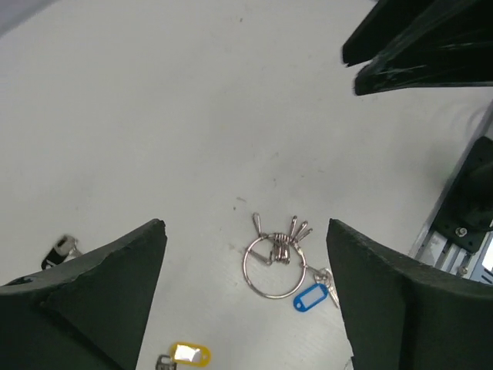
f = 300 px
Would packing the yellow-tagged key at pixel x=187, y=354 away shrink the tally of items right of the gripper in the camera's view?
(A) no
(B) yes
A

If the robot pushed the blue key at pixel x=310, y=297 sideways toward the yellow-tagged key at pixel x=187, y=354, would it push to the right or left, as seen by the camera?
(A) left
(B) right
A

